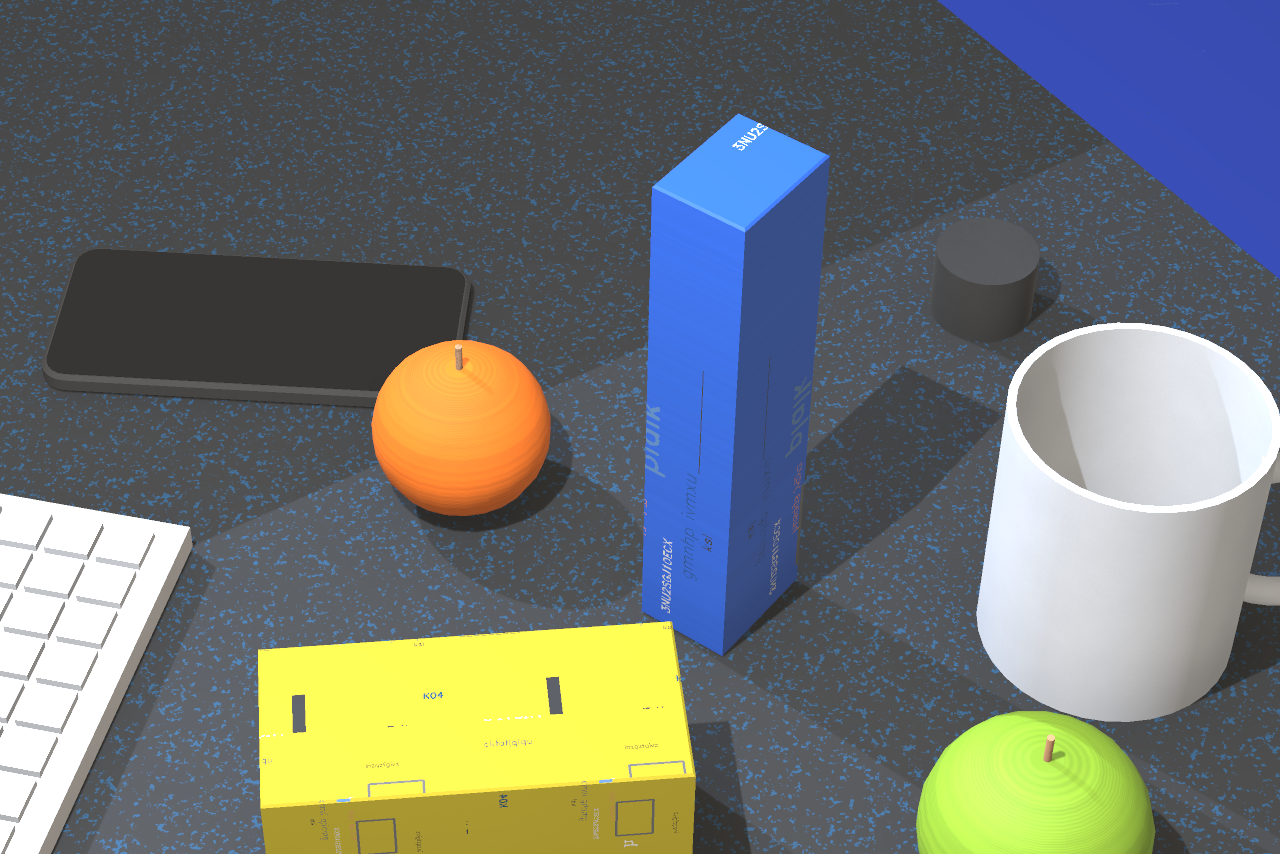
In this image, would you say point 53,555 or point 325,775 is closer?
point 325,775

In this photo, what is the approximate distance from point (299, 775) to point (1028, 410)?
281mm

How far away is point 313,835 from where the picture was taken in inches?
34.51

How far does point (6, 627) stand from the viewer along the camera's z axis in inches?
38.92

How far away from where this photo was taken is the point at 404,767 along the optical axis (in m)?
0.876

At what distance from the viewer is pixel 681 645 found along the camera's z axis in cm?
100.9

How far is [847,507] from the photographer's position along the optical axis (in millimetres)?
1059

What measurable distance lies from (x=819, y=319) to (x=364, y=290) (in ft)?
0.582

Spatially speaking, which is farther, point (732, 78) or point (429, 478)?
point (732, 78)

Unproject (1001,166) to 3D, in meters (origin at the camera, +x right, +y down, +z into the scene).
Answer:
(0.149, -0.108, 1.201)

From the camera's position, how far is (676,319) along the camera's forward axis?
0.915 meters

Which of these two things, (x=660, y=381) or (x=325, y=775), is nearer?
(x=325, y=775)

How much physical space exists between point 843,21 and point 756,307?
0.399m

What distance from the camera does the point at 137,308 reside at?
3.666 feet

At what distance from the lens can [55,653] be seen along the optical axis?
98.0 cm

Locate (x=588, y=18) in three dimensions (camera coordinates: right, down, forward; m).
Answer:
(-0.023, -0.179, 1.270)

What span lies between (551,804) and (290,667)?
9.4cm
